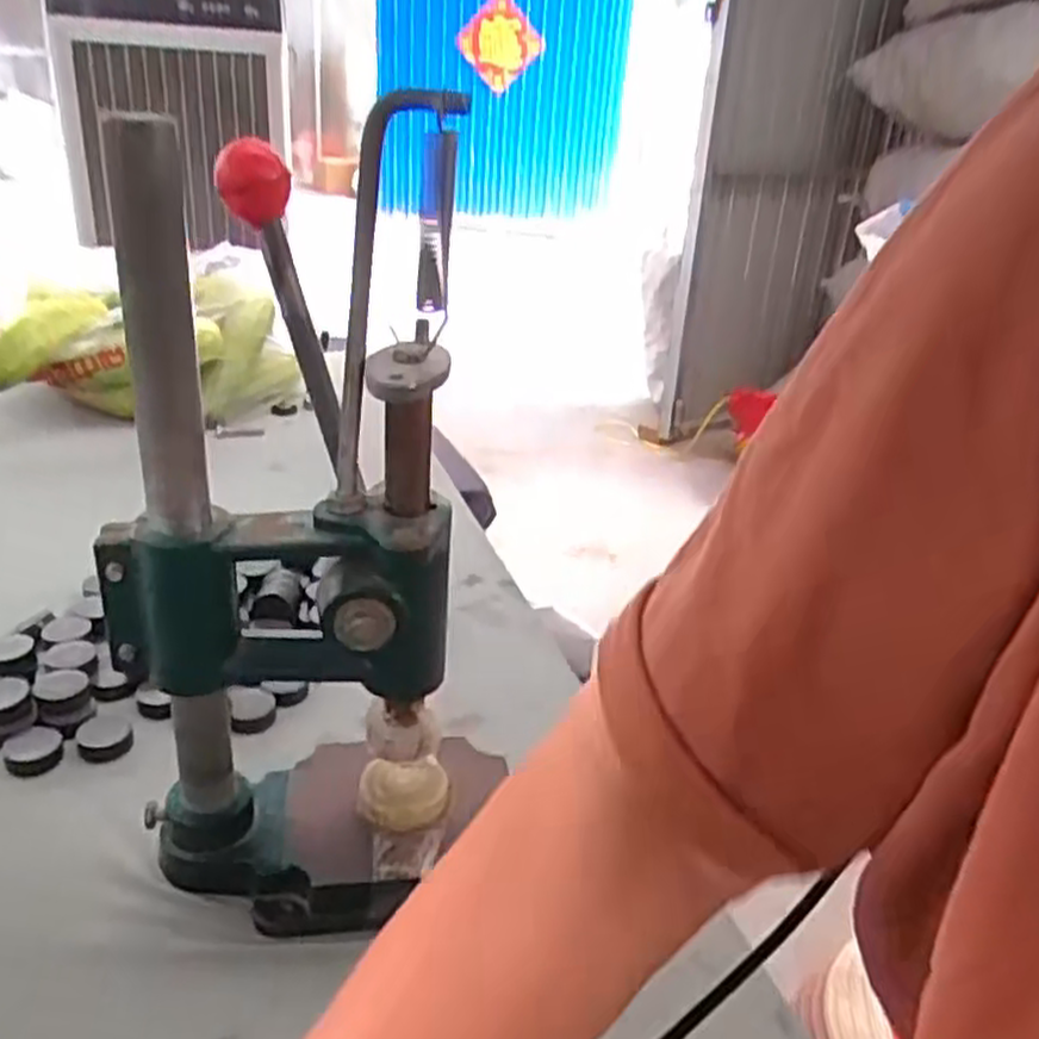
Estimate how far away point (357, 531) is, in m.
0.38
